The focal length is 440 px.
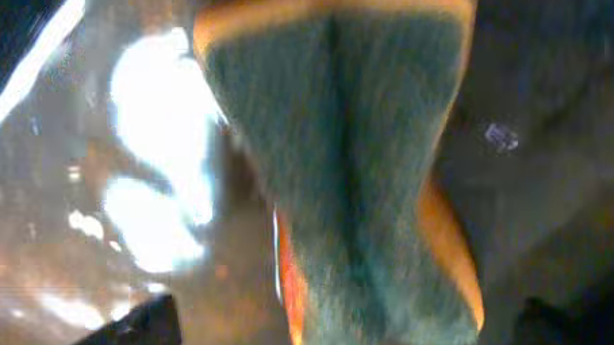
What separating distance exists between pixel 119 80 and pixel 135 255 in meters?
0.05

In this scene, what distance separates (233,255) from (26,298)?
0.207 ft

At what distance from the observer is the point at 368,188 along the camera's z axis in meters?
0.09

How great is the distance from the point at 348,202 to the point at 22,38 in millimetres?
78

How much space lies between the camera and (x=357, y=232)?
94 millimetres

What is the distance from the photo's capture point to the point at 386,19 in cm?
7.4

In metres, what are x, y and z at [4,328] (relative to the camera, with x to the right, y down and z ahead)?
(-0.092, 0.048, 0.143)

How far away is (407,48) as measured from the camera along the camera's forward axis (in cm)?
7.5

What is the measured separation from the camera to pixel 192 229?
0.13 metres

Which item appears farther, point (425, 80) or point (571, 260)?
point (571, 260)

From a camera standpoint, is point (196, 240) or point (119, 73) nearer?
point (119, 73)

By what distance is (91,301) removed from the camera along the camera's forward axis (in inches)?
5.45

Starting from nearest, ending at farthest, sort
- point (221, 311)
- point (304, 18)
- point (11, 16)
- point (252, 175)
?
point (304, 18), point (11, 16), point (252, 175), point (221, 311)

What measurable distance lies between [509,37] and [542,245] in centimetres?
6.7

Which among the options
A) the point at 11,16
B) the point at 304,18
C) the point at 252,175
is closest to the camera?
the point at 304,18

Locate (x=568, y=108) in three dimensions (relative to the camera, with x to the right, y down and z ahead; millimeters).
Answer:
(68, -17, 108)

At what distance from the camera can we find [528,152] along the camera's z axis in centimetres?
11.4

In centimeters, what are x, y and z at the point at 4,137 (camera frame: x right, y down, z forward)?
(-7.2, -0.9, 11.1)

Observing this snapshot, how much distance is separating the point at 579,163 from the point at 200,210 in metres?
0.11

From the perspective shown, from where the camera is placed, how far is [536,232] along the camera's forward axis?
0.13 m

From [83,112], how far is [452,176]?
94mm

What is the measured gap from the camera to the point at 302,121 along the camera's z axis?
81mm

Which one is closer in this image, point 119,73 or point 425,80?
point 425,80
